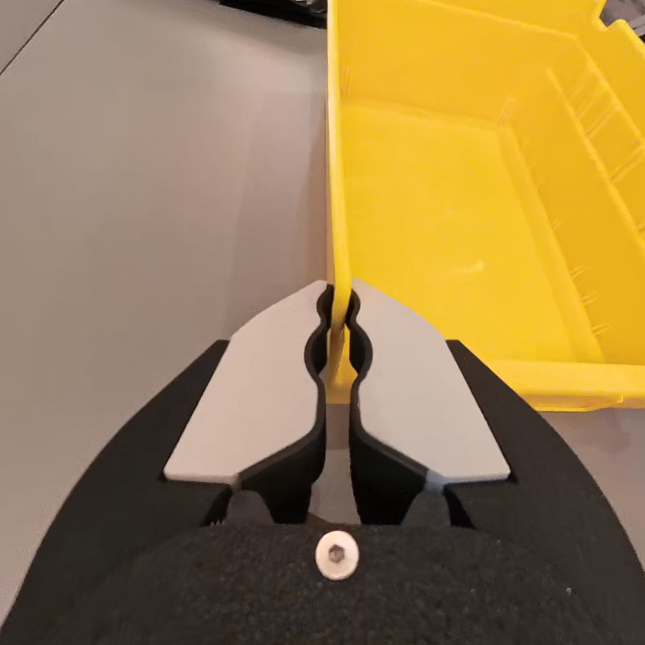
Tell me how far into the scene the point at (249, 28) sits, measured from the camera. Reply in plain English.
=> The picture puts the point at (249, 28) at a depth of 33.5 centimeters.
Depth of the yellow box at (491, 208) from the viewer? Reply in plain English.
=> The yellow box at (491, 208) is at a depth of 27.2 centimeters.
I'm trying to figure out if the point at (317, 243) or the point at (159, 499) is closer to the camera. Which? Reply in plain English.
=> In the depth comparison of the point at (317, 243) and the point at (159, 499), the closer one is the point at (159, 499).
